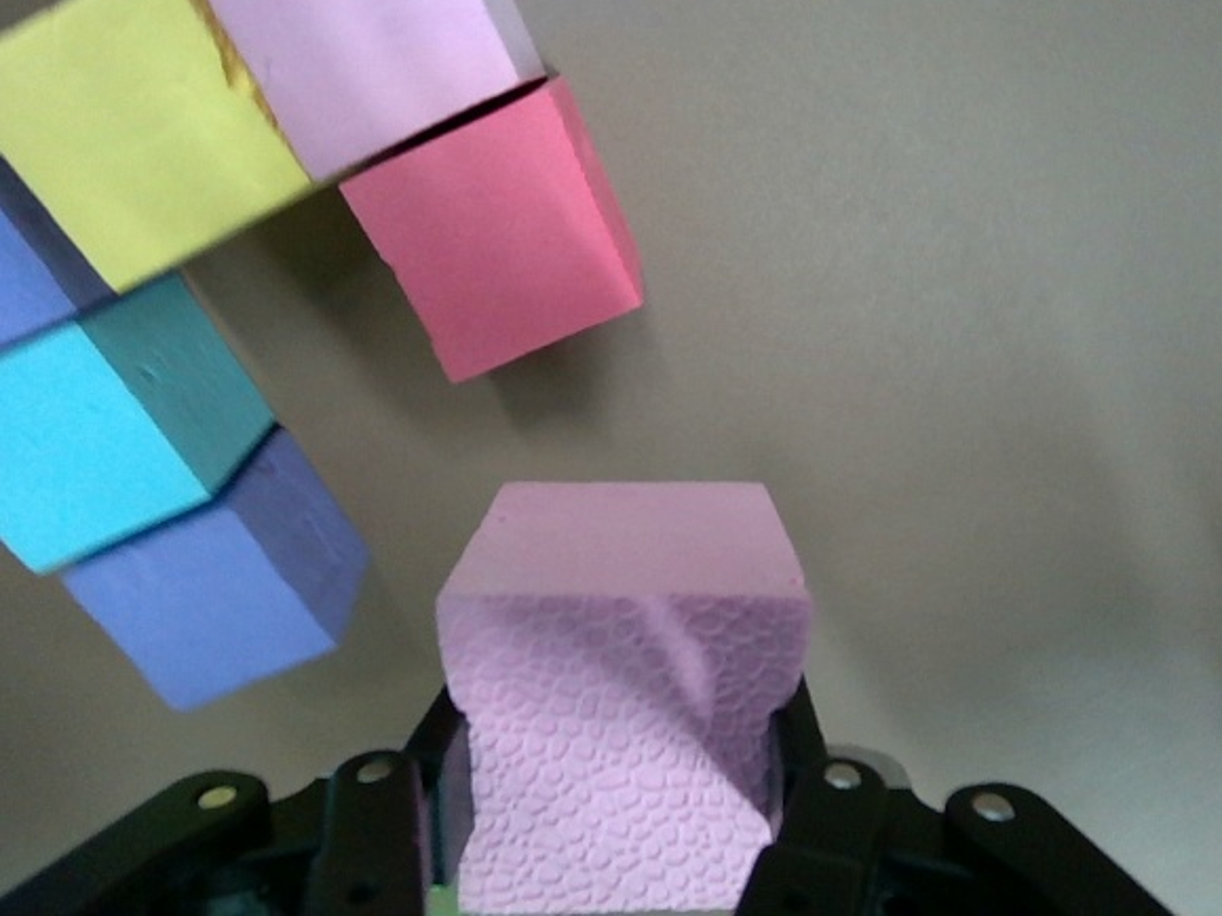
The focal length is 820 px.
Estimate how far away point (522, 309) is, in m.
0.219
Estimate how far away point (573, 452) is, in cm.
30.1
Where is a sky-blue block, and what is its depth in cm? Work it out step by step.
Position in the image: (106, 452)
Endpoints: (67, 323), (158, 525)
Apparent span = sqrt((158 - 67)^2 + (525 - 323)^2) = 222 px
True span ≈ 6.1 cm
Depth = focal length * true span / apparent span = 820 * 6.1 / 222 = 22.5 cm
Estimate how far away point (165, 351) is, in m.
0.244
